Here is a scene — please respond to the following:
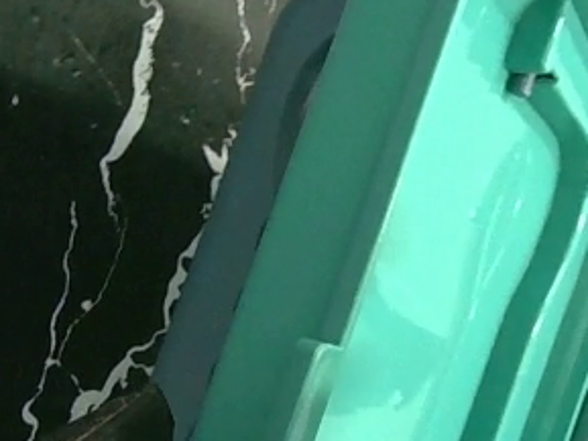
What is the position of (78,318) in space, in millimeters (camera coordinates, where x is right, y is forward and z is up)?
(-64, 250, -30)

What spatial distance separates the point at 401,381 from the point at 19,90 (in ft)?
0.416

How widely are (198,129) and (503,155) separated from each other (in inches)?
4.34

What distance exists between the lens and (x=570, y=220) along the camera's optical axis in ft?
0.744

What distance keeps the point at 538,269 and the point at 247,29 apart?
0.124m

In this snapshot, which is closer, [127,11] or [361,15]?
[361,15]

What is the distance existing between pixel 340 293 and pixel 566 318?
147mm

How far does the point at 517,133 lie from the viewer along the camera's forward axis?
0.199 metres

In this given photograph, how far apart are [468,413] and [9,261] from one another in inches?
5.31

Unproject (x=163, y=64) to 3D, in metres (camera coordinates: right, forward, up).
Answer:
(-0.038, 0.255, 0.047)

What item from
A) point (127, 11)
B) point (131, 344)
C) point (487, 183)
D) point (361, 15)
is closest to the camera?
point (361, 15)

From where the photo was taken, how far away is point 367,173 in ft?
0.396

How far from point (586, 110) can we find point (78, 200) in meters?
0.147

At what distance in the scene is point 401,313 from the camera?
0.174m

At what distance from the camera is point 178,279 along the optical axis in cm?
27.5

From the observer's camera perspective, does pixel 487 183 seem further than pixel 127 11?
No

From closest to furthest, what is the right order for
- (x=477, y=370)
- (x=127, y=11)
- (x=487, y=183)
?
1. (x=487, y=183)
2. (x=477, y=370)
3. (x=127, y=11)

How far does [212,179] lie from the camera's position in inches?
10.89

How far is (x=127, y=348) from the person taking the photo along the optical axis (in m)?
0.265

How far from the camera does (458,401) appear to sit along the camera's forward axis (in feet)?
0.696

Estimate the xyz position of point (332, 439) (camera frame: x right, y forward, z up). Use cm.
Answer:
(0.8, 16.1, -4.5)

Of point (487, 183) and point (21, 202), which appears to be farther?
point (21, 202)

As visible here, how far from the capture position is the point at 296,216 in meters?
0.123
